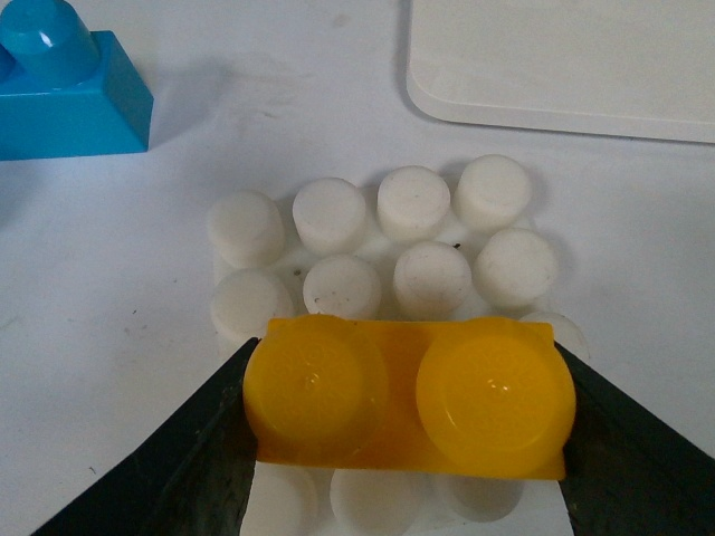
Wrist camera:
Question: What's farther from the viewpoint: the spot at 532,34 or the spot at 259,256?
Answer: The spot at 532,34

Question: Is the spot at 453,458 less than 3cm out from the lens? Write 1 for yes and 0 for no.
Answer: 0

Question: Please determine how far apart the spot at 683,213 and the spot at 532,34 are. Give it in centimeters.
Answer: Around 10.6cm

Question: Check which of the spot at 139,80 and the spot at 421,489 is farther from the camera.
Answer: The spot at 139,80

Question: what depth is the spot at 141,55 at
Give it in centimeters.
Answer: Around 21.9cm

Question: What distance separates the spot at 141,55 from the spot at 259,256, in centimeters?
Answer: Around 13.9cm

